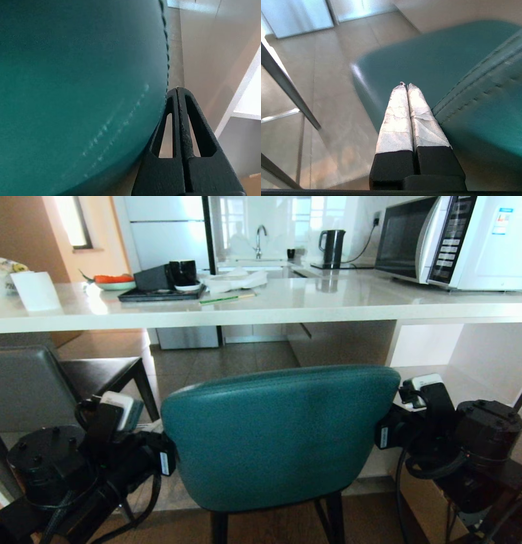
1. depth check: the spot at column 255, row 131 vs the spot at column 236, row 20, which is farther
the spot at column 255, row 131
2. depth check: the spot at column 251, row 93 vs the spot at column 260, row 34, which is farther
the spot at column 251, row 93
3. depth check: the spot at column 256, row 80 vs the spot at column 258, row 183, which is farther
the spot at column 258, row 183
